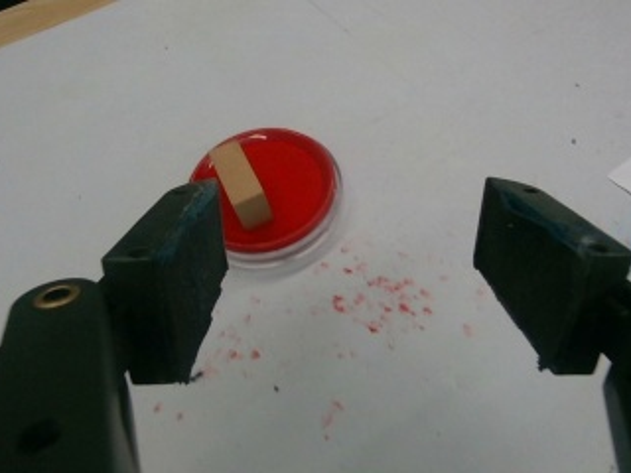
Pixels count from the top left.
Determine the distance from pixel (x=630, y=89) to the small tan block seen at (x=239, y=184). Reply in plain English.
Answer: Taking depth into account, pixel (x=630, y=89) and the small tan block seen at (x=239, y=184) are 9.0 inches apart.
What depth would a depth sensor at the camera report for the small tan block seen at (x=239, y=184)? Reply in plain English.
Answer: In this image, the depth of the small tan block seen at (x=239, y=184) is roughly 7.4 inches.
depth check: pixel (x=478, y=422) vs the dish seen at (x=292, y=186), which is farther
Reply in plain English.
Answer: Of the two, pixel (x=478, y=422) and the dish seen at (x=292, y=186), the farther is the dish seen at (x=292, y=186).
